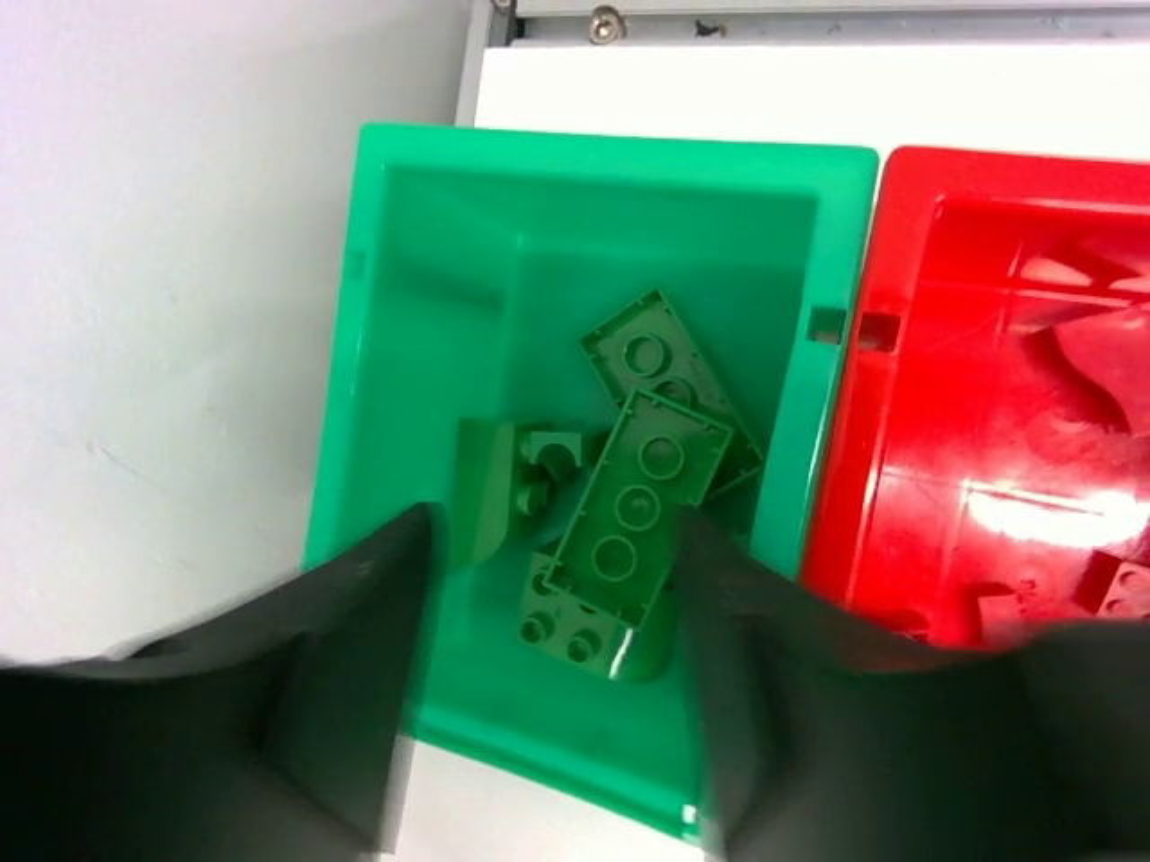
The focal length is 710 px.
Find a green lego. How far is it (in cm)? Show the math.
Pixel: (665, 449)
Endpoints: (591, 606), (684, 408)
Size in the image = sqrt((684 - 591)^2 + (606 - 408)^2) = 219 px
True size: about 6.4 cm
Depth = focal length * true size / size in the image = 710 * 6.4 / 219 = 20.7 cm
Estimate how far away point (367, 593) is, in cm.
10.0
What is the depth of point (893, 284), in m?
0.128
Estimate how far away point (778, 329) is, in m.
0.201
